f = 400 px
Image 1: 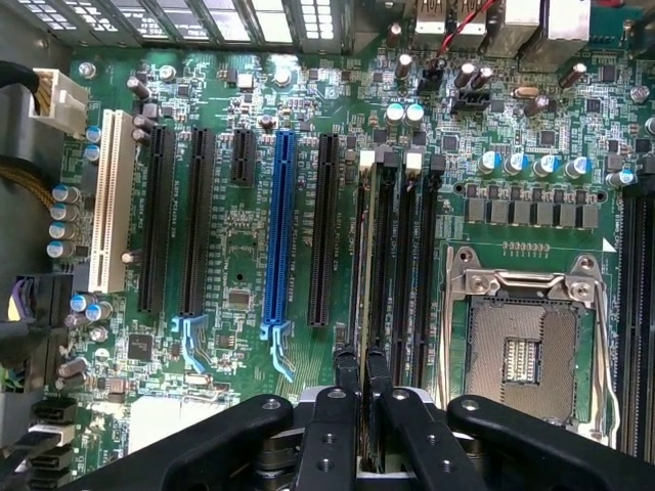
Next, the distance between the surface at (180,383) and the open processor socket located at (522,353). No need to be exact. 163 mm
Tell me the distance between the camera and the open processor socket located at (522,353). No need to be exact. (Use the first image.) 185 mm
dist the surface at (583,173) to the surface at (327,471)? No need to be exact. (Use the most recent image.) 174 mm
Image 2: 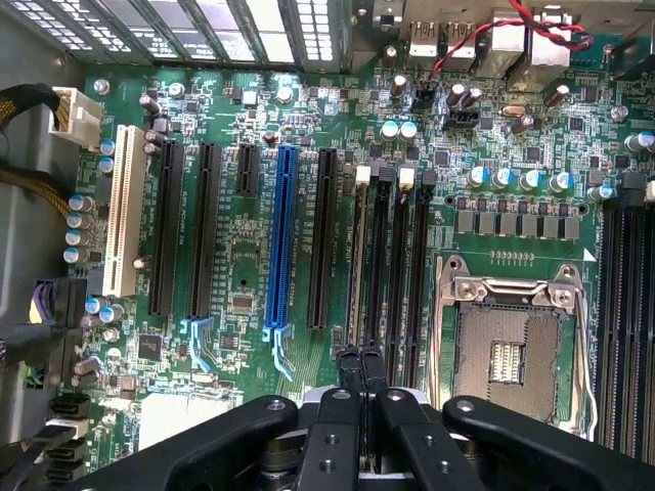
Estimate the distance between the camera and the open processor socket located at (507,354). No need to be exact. 198 mm
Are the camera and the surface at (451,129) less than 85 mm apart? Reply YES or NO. NO
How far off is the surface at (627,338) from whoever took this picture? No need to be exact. 194 mm
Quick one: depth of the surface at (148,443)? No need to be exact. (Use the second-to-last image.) 185 mm
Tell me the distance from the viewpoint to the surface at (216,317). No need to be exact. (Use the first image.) 195 mm
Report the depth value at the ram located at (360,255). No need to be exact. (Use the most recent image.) 201 mm
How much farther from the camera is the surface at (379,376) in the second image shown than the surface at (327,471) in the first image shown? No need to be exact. 57 mm
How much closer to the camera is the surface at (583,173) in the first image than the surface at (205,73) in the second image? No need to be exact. 33 mm
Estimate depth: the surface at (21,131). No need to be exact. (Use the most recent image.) 187 mm
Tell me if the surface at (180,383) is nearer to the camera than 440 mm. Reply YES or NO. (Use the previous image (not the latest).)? YES
